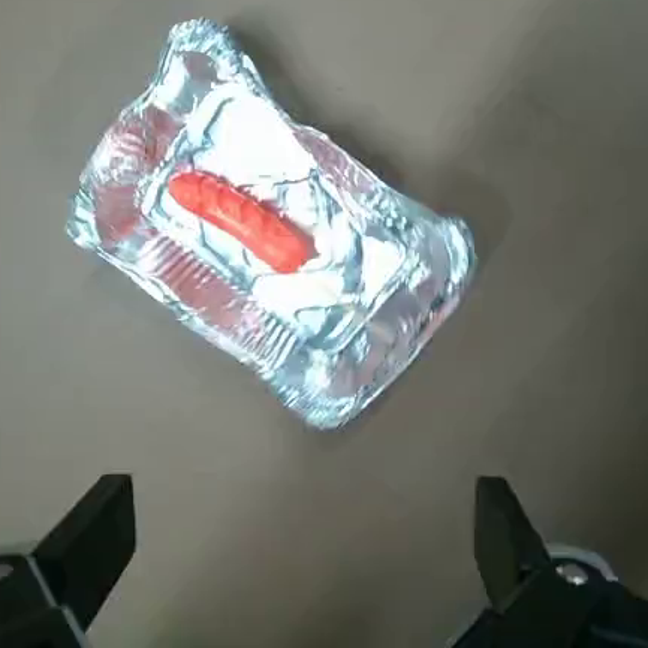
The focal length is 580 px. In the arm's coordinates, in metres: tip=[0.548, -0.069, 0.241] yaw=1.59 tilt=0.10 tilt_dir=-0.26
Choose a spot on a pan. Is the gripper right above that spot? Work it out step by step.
Pan: pixel (352, 326)
Spot straight below the gripper: (342, 295)
Error right in the image: about 0.007 m
Error up in the image: about -0.021 m
Image right, in the arm's axes = (cos(yaw), sin(yaw)) = (cos(1.59), sin(1.59)) = (-0.019, 1.000)
Image up, in the arm's axes = (-sin(yaw), cos(yaw)) = (-1.000, -0.019)
Move = error right * image right + error up * image up = 0.007 * (-0.019, 1.000) + (-0.021) * (-1.000, -0.019) = (0.021, 0.007) m
Goal = tip + move = (0.548, -0.069) + (0.021, 0.007) = (0.569, -0.062) m
Distance to move = sqrt(0.021^2 + 0.007^2) = 0.022 m
Lined up (within 0.02 m)? 0.022 >= 0.02, so no
